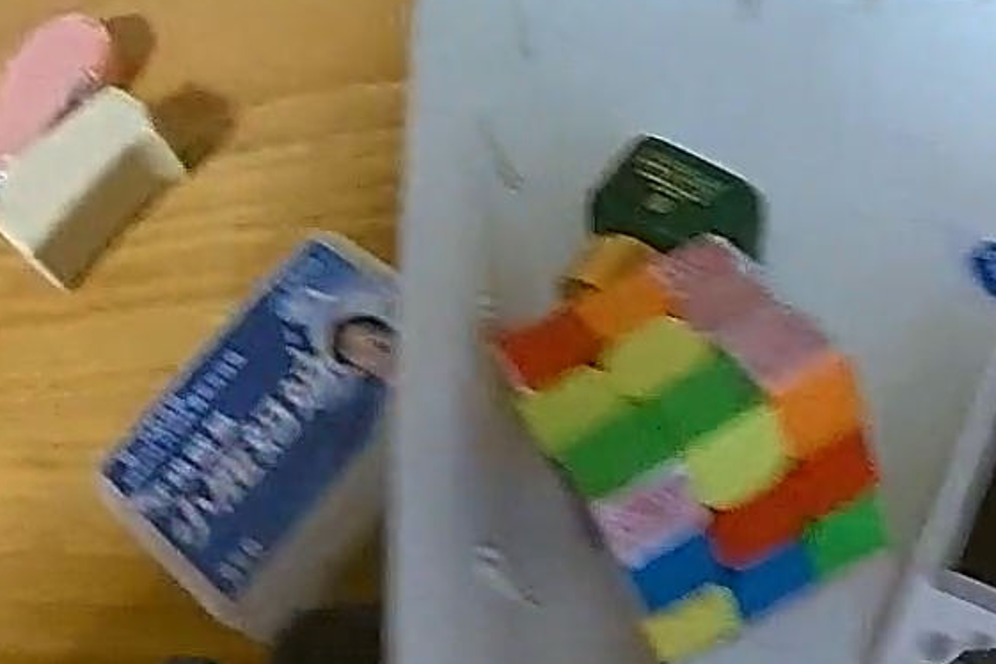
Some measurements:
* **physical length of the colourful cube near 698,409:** 9.1 cm
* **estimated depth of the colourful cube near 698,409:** 19.2 cm
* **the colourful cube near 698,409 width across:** 5.1 cm
